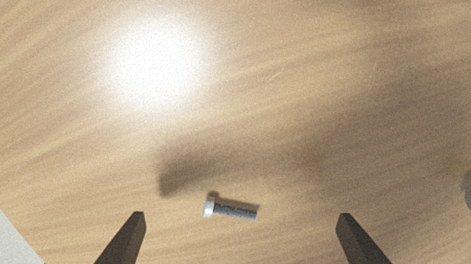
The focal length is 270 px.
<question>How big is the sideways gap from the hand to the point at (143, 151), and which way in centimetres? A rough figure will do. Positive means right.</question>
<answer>-5</answer>
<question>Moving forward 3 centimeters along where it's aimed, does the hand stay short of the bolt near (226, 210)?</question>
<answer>nope</answer>
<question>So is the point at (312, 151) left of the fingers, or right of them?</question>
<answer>right</answer>
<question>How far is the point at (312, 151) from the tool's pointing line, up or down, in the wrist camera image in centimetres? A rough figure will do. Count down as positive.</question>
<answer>-3</answer>
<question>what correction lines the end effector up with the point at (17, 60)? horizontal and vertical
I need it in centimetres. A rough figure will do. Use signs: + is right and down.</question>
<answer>-12, -8</answer>
